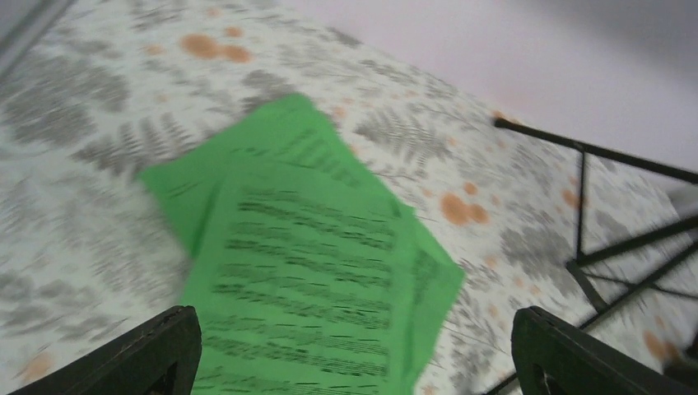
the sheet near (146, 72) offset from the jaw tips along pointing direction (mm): 303
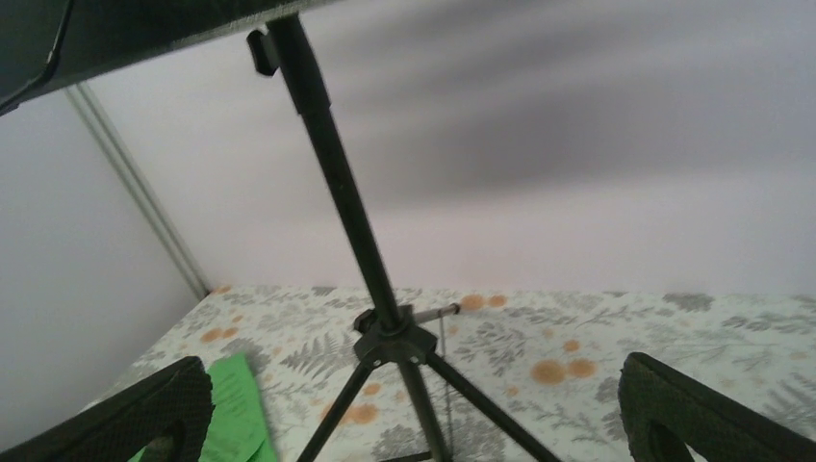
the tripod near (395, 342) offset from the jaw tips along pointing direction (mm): 184
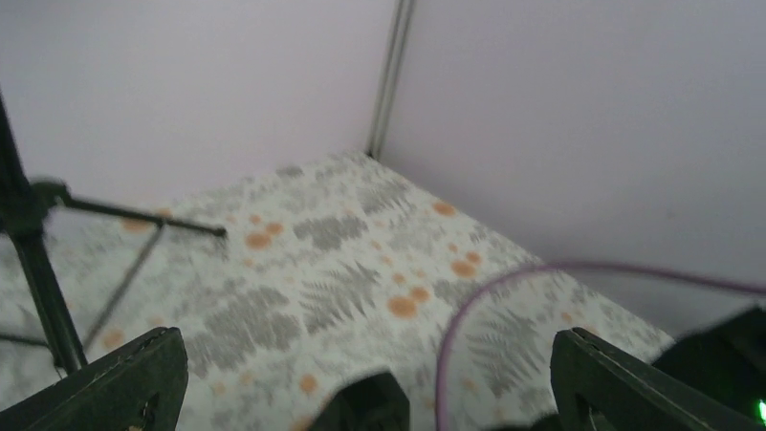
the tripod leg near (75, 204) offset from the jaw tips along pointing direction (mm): 236
